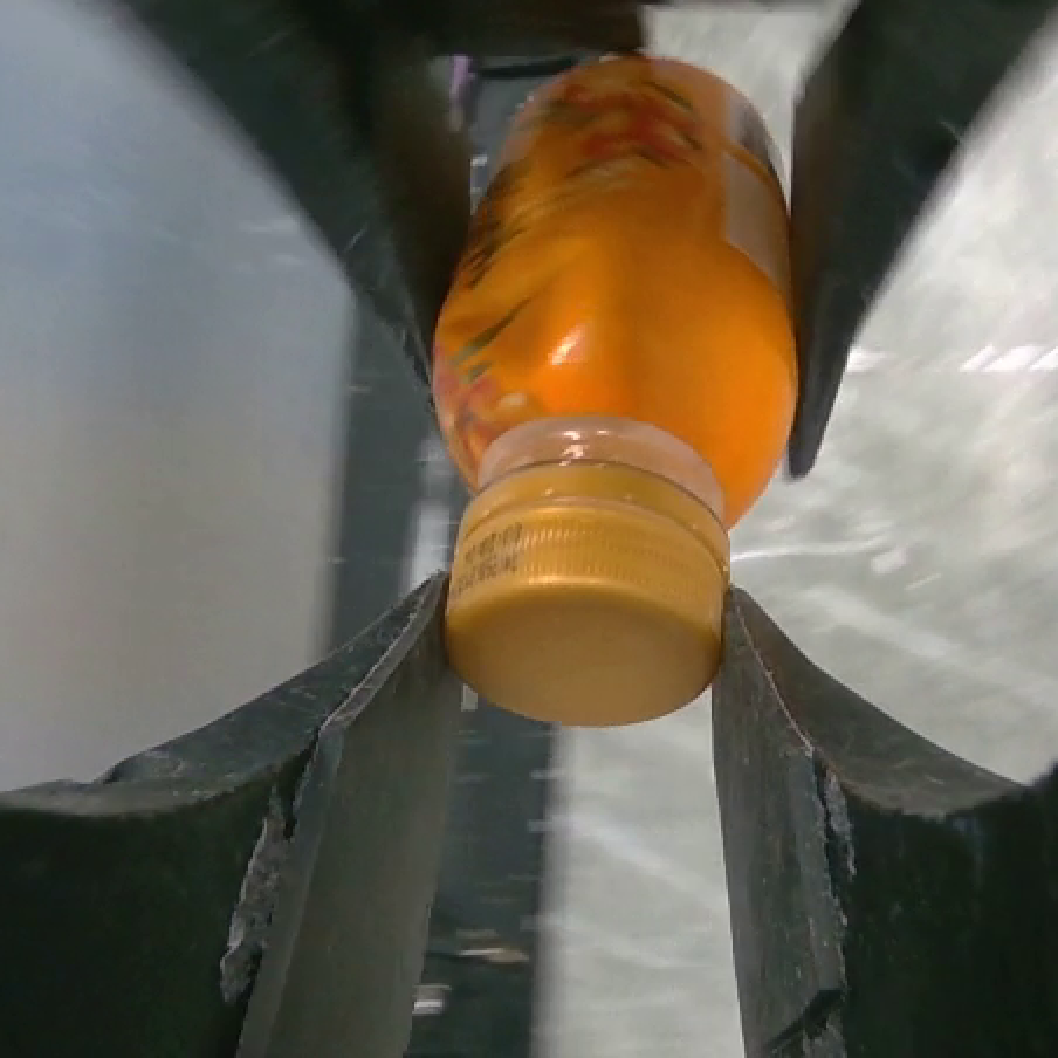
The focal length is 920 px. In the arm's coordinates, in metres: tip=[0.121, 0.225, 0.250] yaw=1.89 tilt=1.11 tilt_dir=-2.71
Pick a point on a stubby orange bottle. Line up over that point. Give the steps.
Stubby orange bottle: at (616, 354)
Where the gripper would land: (583, 605)
Error right in the image: about 0.011 m
Error up in the image: about 0.033 m
Image right, in the arm's axes = (cos(yaw), sin(yaw)) = (cos(1.89), sin(1.89)) = (-0.314, 0.949)
Image up, in the arm's axes = (-sin(yaw), cos(yaw)) = (-0.949, -0.314)
Move = error right * image right + error up * image up = 0.011 * (-0.314, 0.949) + 0.033 * (-0.949, -0.314) = (-0.035, 0.000) m
Goal = tip + move = (0.121, 0.225) + (-0.035, 0.000) = (0.086, 0.225) m
Length of the move = sqrt((-0.035)^2 + 0.000^2) = 0.035 m
Already lined up (within 0.02 m)? 0.035 >= 0.02, so no
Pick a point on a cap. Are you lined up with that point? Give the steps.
Cap: at (591, 565)
Where the gripper would land: (583, 605)
Error right in the image: about 0.010 m
Error up in the image: about 0.002 m
Image right, in the arm's axes = (cos(yaw), sin(yaw)) = (cos(1.89), sin(1.89)) = (-0.314, 0.949)
Image up, in the arm's axes = (-sin(yaw), cos(yaw)) = (-0.949, -0.314)
Move = error right * image right + error up * image up = 0.010 * (-0.314, 0.949) + 0.002 * (-0.949, -0.314) = (-0.005, 0.009) m
Goal = tip + move = (0.121, 0.225) + (-0.005, 0.009) = (0.116, 0.234) m
Length of the move = sqrt((-0.005)^2 + 0.009^2) = 0.010 m
Lined up (within 0.02 m)? 0.010 < 0.02, so yes
